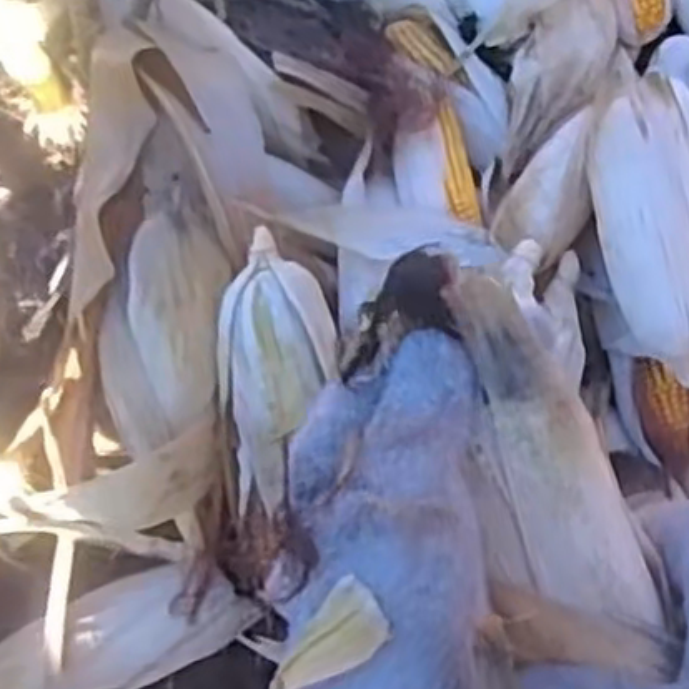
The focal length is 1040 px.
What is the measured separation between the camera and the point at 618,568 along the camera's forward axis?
336mm

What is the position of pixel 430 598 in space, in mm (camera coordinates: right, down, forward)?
(25, 73, 298)

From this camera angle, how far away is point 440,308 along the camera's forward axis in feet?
1.092

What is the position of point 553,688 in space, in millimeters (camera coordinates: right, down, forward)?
(69, 114, 335)

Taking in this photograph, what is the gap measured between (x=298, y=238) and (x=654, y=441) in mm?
299

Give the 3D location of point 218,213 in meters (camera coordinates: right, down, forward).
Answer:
(-0.083, -0.090, 0.759)

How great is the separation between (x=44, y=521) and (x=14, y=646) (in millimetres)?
90

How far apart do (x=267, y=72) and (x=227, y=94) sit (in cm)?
9.2

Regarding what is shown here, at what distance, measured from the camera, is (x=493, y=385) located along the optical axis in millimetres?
328

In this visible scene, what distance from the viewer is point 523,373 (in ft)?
1.071

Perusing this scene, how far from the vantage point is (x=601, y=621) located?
33.6 centimetres

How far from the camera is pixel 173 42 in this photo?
790 mm

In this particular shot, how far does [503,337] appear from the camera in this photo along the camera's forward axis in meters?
0.328

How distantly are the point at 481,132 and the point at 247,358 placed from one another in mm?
265

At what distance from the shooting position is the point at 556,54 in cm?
81.0

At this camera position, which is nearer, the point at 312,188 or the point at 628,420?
the point at 628,420

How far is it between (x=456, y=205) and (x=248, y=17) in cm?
29.0

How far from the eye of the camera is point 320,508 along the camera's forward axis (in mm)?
317

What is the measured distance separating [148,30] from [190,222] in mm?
150
